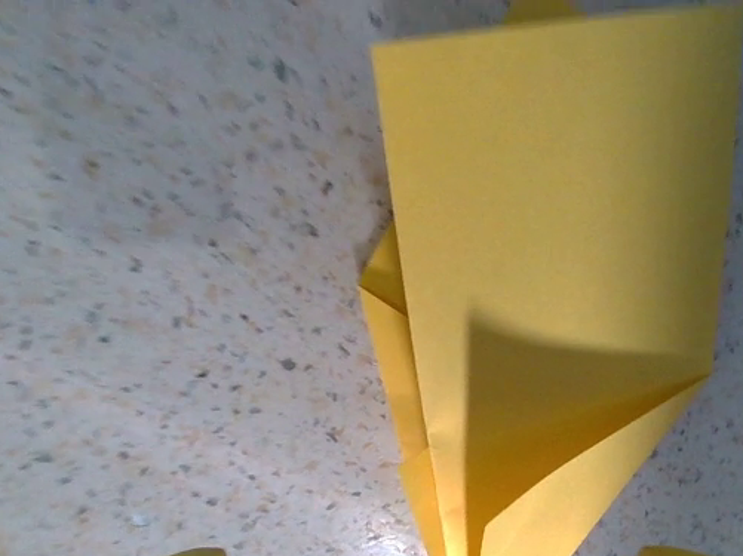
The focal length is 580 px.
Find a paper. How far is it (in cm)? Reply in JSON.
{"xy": [542, 292], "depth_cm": 13.9}
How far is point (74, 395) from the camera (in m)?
0.154
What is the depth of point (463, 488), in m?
0.152
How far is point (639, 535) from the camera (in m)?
0.193
